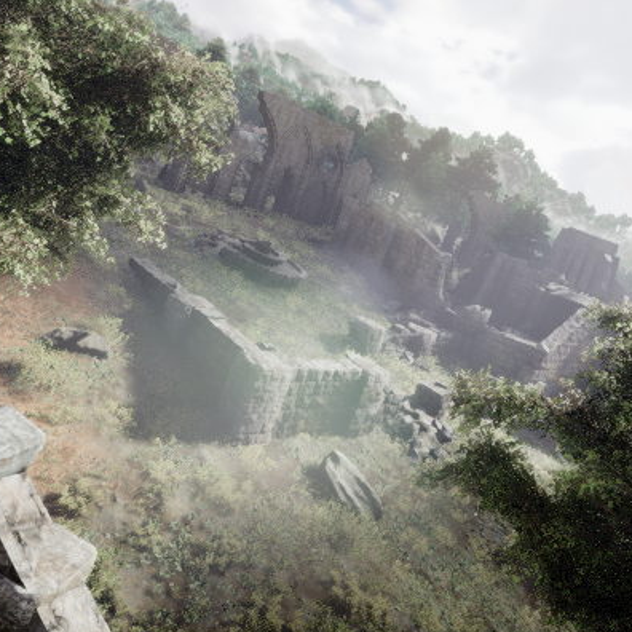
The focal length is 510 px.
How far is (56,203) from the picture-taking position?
10.1 m

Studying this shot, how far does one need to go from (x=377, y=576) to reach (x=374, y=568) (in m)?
0.19

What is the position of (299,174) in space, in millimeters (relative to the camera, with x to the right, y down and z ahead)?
(-1378, -12887, 45363)

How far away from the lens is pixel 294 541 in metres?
13.6

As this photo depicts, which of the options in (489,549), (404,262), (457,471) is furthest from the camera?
(404,262)

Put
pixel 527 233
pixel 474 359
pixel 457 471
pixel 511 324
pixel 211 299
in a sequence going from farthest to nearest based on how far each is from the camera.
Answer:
pixel 527 233
pixel 511 324
pixel 474 359
pixel 211 299
pixel 457 471

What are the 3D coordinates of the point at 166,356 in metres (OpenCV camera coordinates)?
(-4.85, 1.21, 18.37)

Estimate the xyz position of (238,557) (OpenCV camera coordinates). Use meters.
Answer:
(-1.55, 5.10, 12.30)

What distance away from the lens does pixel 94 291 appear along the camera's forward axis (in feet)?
65.3

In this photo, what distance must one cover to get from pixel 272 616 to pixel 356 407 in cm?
825

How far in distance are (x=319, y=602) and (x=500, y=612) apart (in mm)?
5506

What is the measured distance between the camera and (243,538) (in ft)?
42.6

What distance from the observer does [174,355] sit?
18.5m

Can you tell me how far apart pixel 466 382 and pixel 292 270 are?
22583mm

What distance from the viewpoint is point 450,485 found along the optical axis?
18.7 meters

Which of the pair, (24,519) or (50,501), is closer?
(24,519)

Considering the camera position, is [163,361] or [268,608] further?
[163,361]

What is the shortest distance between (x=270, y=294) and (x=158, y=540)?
16629 mm

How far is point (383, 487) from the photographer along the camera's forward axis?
1743 centimetres

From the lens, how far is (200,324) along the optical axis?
730 inches

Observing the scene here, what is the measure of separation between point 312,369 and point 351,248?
25.6m

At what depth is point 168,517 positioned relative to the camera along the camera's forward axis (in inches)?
501
